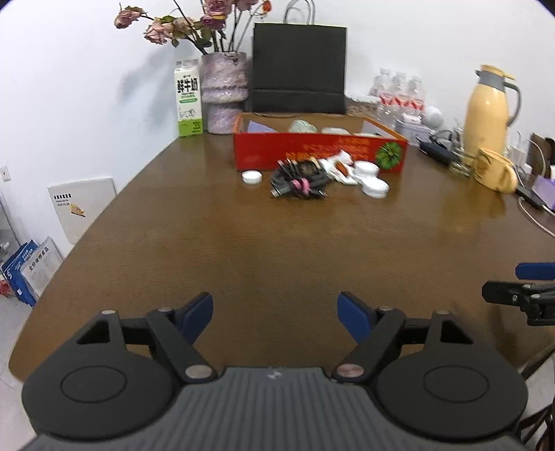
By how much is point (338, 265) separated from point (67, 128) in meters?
1.11

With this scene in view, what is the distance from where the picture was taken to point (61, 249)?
42.27 inches

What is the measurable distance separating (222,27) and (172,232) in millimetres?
528

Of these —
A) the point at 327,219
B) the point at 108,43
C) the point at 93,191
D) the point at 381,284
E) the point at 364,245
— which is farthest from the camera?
the point at 93,191

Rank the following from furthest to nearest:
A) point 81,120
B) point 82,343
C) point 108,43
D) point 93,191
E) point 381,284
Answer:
point 93,191, point 81,120, point 108,43, point 381,284, point 82,343

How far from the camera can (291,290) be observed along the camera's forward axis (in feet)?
0.75

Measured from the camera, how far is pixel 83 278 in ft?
0.75

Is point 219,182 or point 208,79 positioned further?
point 208,79

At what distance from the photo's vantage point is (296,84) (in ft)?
2.02

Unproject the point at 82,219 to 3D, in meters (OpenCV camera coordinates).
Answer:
(-0.896, -0.060, 0.956)

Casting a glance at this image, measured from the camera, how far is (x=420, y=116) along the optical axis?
701mm

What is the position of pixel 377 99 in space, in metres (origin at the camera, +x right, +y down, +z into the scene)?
(0.291, -0.382, 0.631)

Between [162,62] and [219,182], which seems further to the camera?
[162,62]

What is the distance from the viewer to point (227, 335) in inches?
7.44

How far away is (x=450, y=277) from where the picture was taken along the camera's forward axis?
234mm

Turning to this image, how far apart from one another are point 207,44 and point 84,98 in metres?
0.55

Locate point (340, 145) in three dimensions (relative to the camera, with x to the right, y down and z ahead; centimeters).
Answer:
(11.3, -15.3, 42.9)

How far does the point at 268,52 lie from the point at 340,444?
74.1 cm

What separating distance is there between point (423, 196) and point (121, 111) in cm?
93.8

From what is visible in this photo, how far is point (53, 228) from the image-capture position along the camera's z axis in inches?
38.88

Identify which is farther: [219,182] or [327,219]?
[219,182]

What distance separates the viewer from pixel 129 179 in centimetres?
87.6

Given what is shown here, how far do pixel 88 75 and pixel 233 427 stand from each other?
3.537 ft
